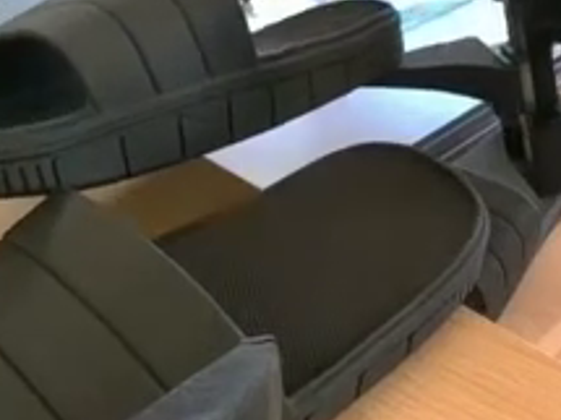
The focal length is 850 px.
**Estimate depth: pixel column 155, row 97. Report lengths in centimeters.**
27.8

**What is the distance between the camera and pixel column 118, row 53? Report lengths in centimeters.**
27.1

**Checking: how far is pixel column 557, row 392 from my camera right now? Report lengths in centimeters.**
26.3

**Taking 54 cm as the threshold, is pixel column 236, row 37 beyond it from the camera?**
No

